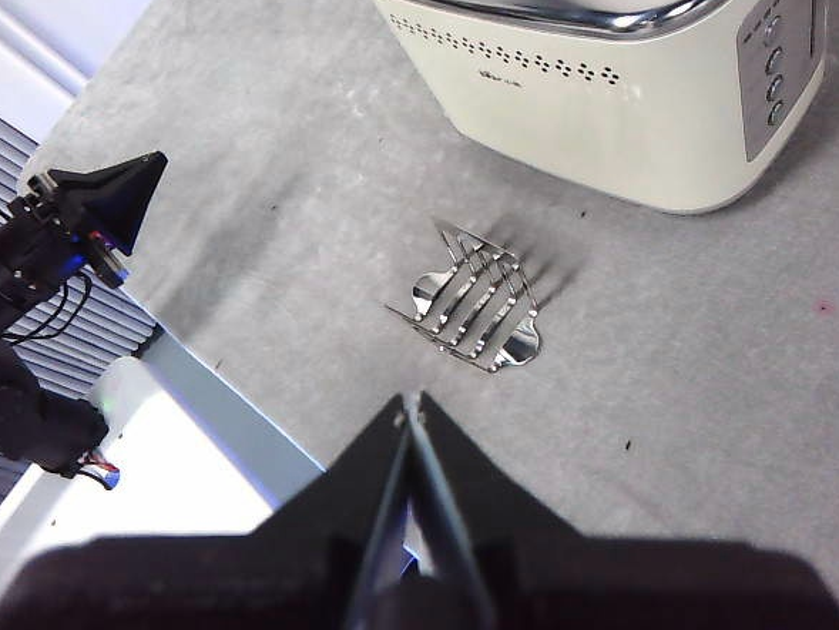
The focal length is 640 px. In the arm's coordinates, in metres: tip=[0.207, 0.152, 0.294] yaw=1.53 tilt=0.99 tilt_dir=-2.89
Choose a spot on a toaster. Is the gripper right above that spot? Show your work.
Toaster: pixel (648, 74)
Going straight down, the gripper lands at: (624, 603)
Offset right in the image ≈ 0.067 m
Offset up in the image ≈ 0.203 m
Image right, in the arm's axes = (cos(yaw), sin(yaw)) = (cos(1.53), sin(1.53)) = (0.041, 0.999)
Image up, in the arm's axes = (-sin(yaw), cos(yaw)) = (-0.999, 0.041)
Move = offset right * image right + offset up * image up = 0.067 * (0.041, 0.999) + 0.203 * (-0.999, 0.041) = (-0.200, 0.075) m
Goal = tip + move = (0.207, 0.152) + (-0.200, 0.075) = (0.007, 0.227) m
Length of the move = sqrt((-0.200)^2 + 0.075^2) = 0.214 m
Lined up (within 0.02 m)? 0.214 >= 0.02, so no
